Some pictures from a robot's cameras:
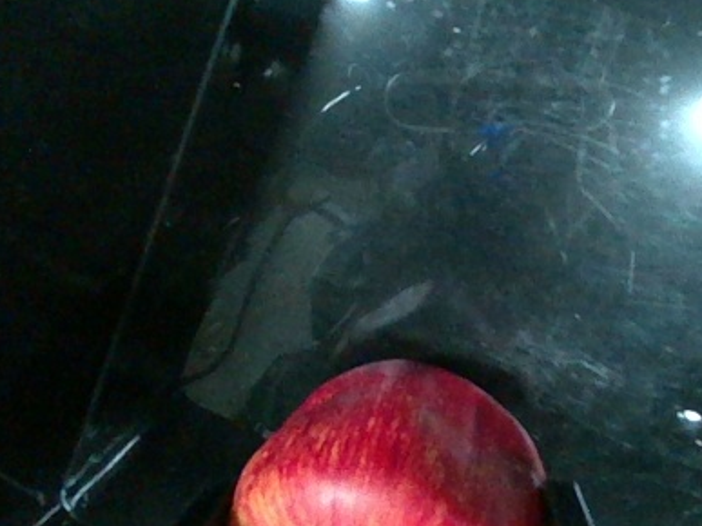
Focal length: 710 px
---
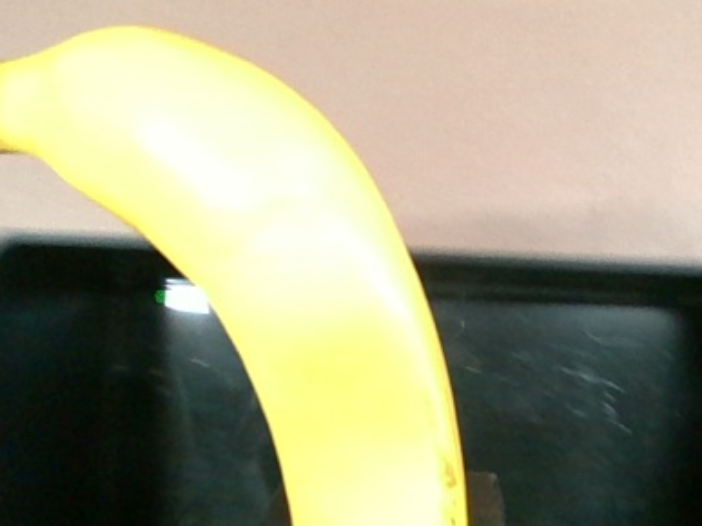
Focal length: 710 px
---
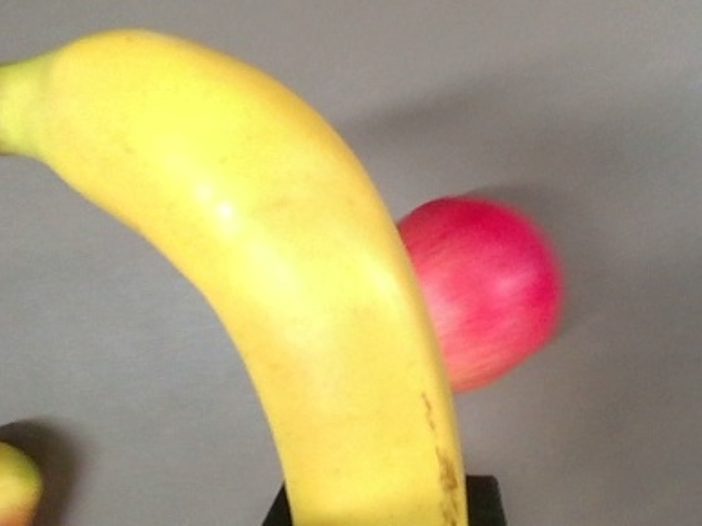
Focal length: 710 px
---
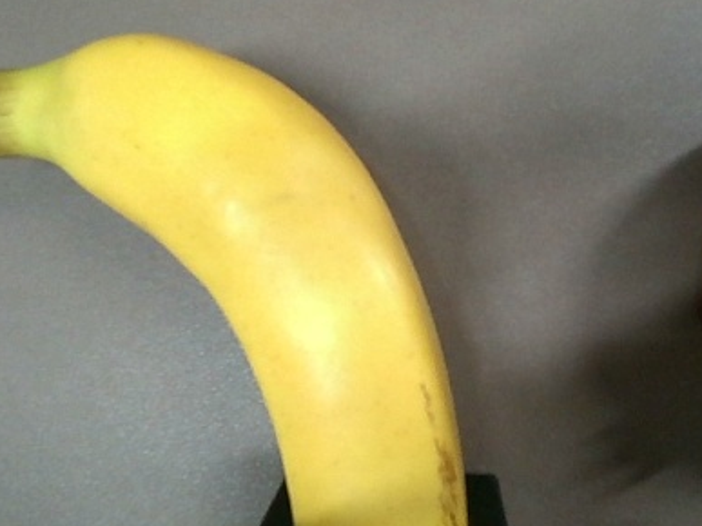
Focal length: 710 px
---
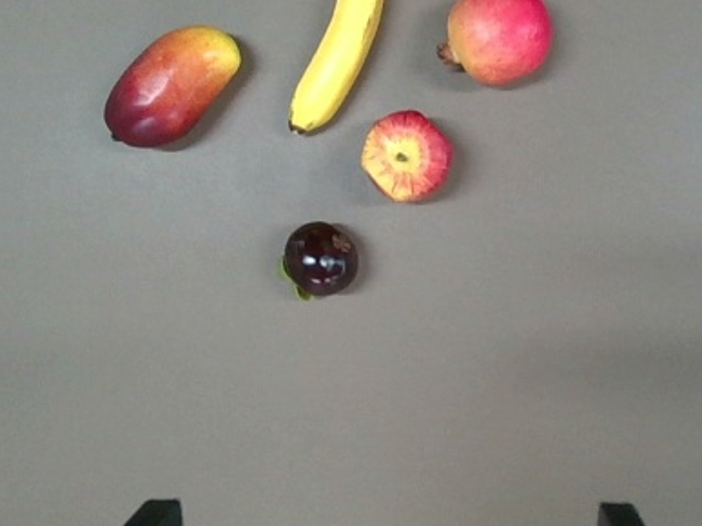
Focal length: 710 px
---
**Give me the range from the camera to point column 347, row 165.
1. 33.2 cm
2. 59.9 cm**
2

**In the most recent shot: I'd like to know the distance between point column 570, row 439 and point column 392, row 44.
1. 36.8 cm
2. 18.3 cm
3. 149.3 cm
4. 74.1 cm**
1

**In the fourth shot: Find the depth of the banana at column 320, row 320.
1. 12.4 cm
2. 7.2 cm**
1

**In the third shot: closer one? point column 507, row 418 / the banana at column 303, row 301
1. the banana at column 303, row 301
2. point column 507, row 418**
1

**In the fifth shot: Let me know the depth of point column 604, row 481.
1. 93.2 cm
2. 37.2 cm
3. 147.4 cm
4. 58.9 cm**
4

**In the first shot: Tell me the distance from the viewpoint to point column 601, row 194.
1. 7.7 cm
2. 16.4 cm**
2

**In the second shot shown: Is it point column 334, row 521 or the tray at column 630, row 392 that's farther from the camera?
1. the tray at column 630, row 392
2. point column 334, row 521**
1

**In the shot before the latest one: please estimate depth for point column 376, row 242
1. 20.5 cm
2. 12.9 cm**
2

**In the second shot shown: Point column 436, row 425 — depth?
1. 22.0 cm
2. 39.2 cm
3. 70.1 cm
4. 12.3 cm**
4

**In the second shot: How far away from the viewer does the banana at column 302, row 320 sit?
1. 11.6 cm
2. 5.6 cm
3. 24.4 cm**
1

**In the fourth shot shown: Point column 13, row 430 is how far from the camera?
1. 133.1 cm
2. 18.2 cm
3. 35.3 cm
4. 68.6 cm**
2

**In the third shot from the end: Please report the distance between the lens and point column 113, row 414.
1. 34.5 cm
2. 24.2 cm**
1

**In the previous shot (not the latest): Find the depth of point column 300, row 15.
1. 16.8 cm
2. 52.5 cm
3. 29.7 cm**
1

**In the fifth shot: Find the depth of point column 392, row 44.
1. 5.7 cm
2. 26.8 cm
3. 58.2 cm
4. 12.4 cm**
3

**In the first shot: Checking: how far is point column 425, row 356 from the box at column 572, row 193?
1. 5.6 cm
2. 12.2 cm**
1

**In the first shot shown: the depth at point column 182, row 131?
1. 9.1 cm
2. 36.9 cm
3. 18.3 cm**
3

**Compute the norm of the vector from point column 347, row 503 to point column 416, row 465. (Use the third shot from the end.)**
1.4 cm

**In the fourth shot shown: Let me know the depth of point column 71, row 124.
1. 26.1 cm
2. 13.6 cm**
2

